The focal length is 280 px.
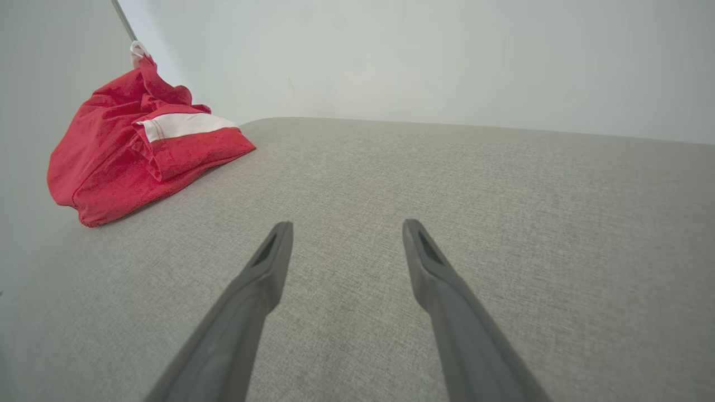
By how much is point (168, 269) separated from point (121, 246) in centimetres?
10.0

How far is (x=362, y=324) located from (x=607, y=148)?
0.879 feet

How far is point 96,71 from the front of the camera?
0.821 metres

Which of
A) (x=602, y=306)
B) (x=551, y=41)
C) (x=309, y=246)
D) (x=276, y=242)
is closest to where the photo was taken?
(x=276, y=242)

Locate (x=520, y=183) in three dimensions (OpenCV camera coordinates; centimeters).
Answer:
(13.0, -3.2, 21.9)

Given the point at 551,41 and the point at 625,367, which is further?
the point at 551,41

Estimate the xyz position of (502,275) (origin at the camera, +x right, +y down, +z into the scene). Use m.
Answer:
(0.083, 0.030, 0.157)

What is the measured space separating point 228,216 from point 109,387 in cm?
15.5

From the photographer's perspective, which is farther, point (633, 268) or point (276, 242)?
point (633, 268)

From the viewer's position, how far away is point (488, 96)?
49.2 cm

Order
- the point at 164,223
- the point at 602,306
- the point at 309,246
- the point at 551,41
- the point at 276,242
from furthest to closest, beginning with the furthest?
the point at 551,41 > the point at 164,223 > the point at 309,246 > the point at 602,306 > the point at 276,242

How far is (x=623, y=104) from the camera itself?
39.3 centimetres

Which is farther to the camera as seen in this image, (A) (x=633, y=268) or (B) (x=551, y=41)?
(B) (x=551, y=41)

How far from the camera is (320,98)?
2.306 ft

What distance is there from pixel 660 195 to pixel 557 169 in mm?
67

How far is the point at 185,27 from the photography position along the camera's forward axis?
0.825m

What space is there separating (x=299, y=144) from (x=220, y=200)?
0.464 ft

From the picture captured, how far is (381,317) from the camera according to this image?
155 millimetres

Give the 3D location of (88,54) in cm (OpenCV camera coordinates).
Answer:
(-83.7, -52.2, 79.9)

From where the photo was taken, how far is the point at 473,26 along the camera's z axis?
446 mm

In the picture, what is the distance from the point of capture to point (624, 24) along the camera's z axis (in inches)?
13.66

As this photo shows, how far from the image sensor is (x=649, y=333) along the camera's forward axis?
0.118 meters

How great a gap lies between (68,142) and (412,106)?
0.558 m
